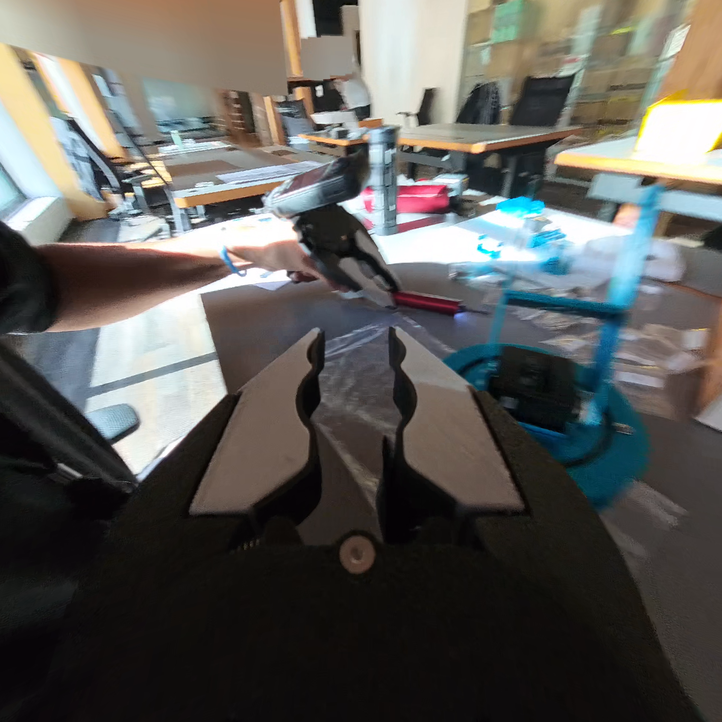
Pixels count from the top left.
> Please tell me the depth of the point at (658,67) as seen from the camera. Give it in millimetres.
2836 mm
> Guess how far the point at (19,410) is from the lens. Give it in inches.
8.0 in
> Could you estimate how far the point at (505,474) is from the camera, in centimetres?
6.9 cm
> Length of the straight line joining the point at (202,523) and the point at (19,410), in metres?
0.245 m
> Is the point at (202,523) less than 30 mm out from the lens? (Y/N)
N
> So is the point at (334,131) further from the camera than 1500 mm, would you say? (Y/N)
Y
